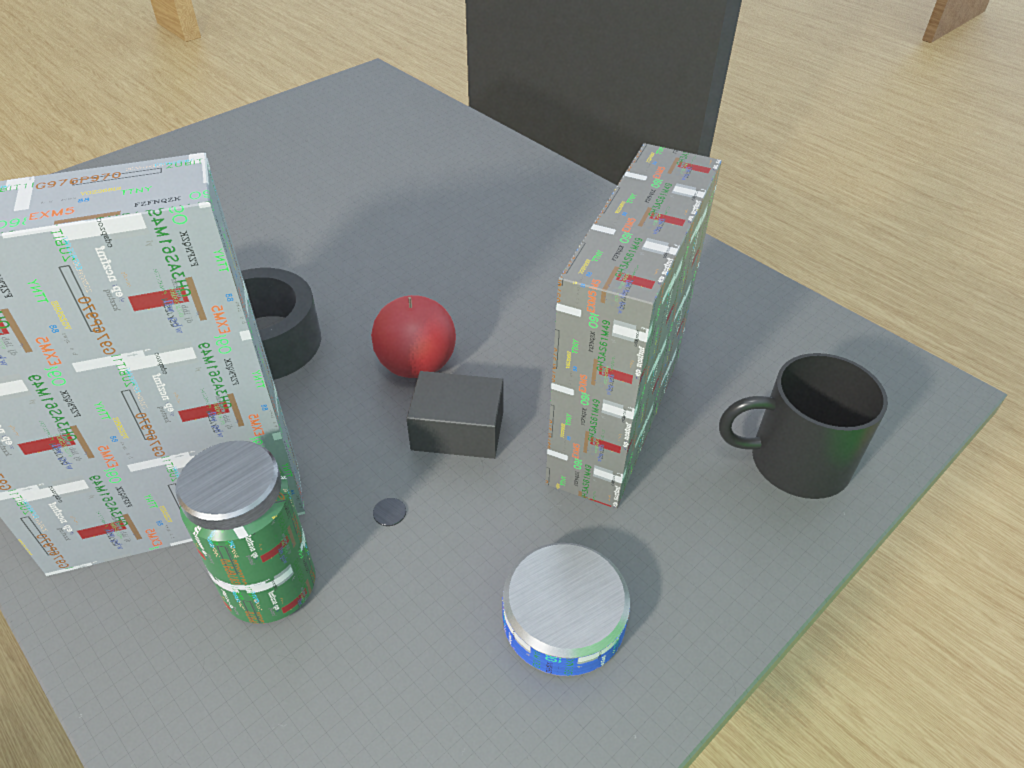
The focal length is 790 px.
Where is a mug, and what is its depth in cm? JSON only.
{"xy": [803, 441], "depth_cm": 58.7}
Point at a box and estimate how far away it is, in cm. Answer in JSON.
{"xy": [456, 414], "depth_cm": 62.9}
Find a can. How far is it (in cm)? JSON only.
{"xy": [565, 609], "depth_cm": 51.8}
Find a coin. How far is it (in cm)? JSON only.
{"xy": [389, 512], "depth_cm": 61.0}
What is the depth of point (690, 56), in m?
1.427
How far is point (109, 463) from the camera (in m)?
0.514
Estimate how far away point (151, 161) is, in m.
0.438
